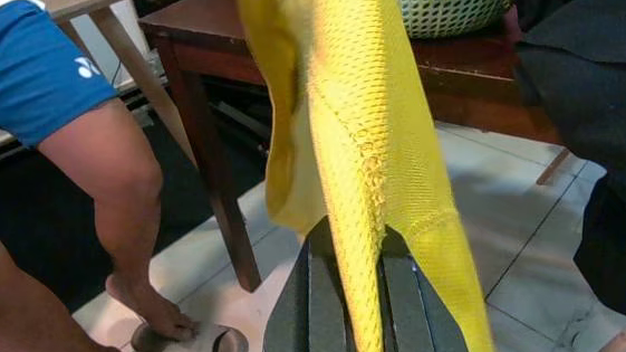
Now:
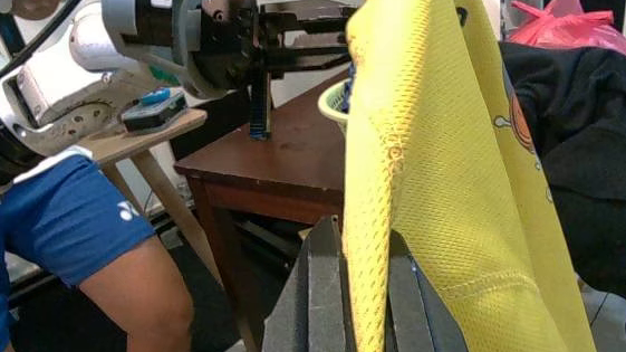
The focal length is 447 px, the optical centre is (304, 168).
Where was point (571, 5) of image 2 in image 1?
out of view
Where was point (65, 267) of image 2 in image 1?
[20, 125]
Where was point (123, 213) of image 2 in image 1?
[81, 70]
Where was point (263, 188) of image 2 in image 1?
[237, 48]
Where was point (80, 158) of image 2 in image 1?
[28, 4]
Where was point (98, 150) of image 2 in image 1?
[51, 2]
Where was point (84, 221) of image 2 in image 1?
[38, 76]
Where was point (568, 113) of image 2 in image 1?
out of view
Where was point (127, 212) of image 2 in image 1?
[86, 69]
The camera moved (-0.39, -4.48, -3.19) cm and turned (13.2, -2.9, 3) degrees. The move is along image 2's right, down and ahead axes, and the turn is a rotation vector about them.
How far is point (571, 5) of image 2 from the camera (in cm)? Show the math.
In image 1: out of view, so can't triangulate
Estimated depth ~ 76.8 cm
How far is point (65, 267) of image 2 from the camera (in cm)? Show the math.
In image 1: (20, 125)
Lens distortion: small
With the camera's turn undone = (20, 125) rotated by (-13.2, 2.9, -3) degrees = (50, 242)
Shift in y = 242 - 267 = -25 px
Pixels from centre = 242 - 168 = 74 px
Depth = (focal length * move down - pixels from centre * move ahead) / shift = (447 * (-4.48) - 74 * (-3.19)) / (-25) = (-2002.56 - (-236.06)) / (-25) = -1766.5 / (-25) = 70.7 cm
